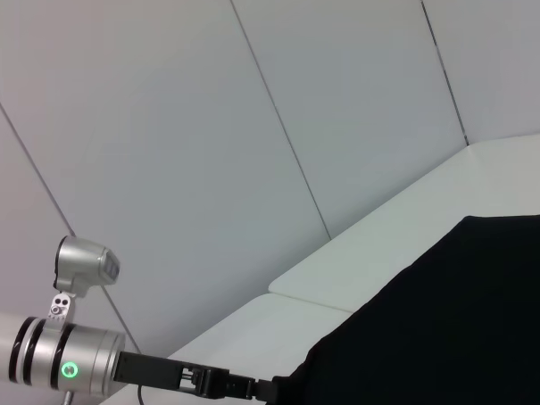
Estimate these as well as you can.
Operator: Does the point at (x=442, y=146) lie farther from the camera than the shirt at (x=453, y=331)?
Robot: Yes.
Operator: Does the point at (x=278, y=260) lie farther from the camera than the point at (x=427, y=379)?
Robot: Yes.
Operator: Does the point at (x=312, y=322) lie farther from the camera than the point at (x=293, y=172)?
Robot: No.
Operator: Does the point at (x=123, y=99) lie farther from the camera than the point at (x=414, y=175)?
Robot: No.
Operator: For the log: distance between the point at (x=278, y=260) and the shirt at (x=453, y=331)?
Robot: About 44.3 centimeters.
